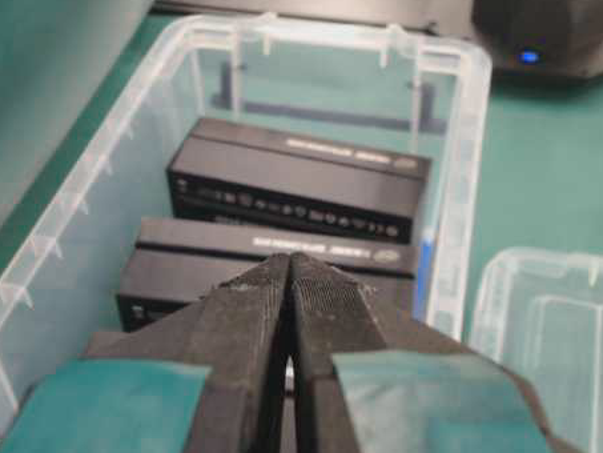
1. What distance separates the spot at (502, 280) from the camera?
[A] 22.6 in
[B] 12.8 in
A
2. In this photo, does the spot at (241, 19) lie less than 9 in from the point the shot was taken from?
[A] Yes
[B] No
B
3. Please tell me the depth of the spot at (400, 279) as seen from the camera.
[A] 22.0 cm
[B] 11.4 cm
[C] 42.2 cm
C
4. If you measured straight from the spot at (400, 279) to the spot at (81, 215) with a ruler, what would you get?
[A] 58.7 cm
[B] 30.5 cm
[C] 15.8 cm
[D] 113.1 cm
C
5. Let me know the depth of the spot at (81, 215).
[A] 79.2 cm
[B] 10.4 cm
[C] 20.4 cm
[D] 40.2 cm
D
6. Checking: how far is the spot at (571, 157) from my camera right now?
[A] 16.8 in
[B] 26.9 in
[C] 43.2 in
B
